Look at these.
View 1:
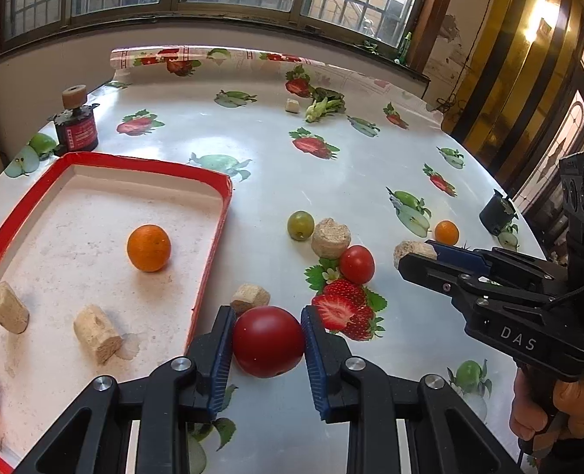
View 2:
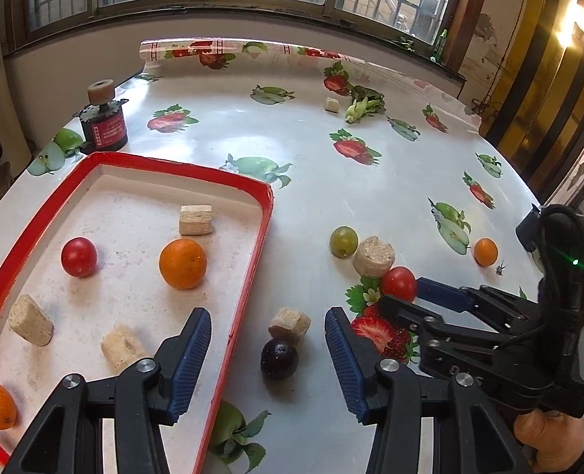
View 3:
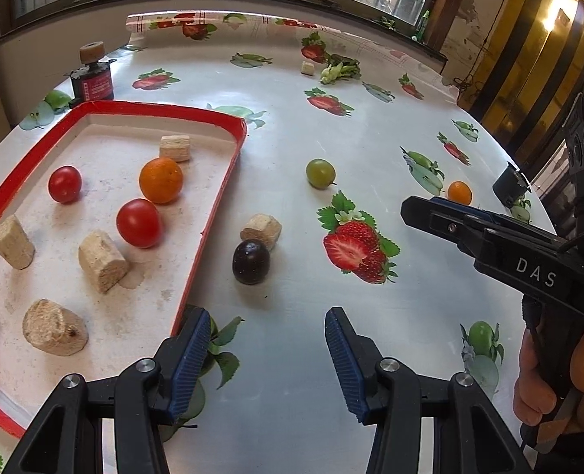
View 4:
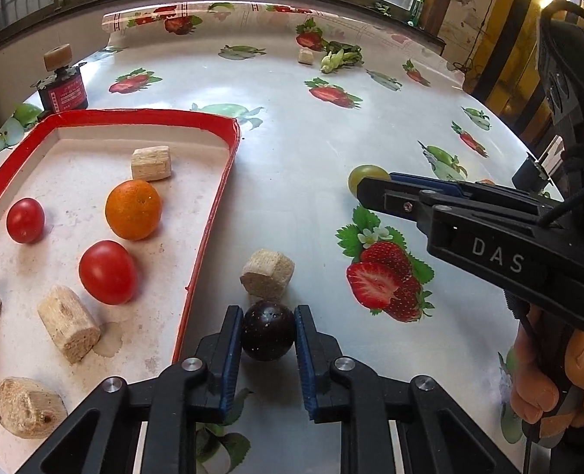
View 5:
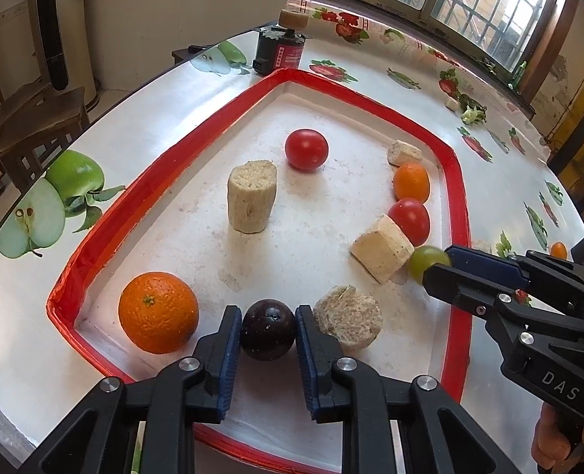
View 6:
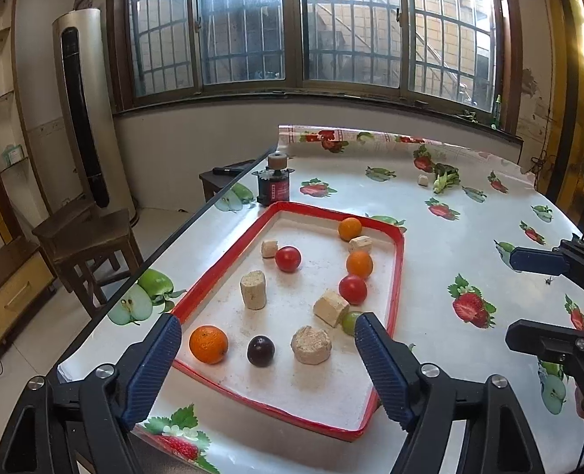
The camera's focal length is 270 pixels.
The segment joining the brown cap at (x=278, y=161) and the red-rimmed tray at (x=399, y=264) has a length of 258 millimeters.
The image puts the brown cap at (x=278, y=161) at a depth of 443 millimeters.
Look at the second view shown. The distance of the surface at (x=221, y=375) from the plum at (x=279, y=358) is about 37 millimeters.
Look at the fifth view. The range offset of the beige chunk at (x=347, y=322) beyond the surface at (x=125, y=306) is 23 millimeters.
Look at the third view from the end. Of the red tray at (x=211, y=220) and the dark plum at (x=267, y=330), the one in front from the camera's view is the dark plum.
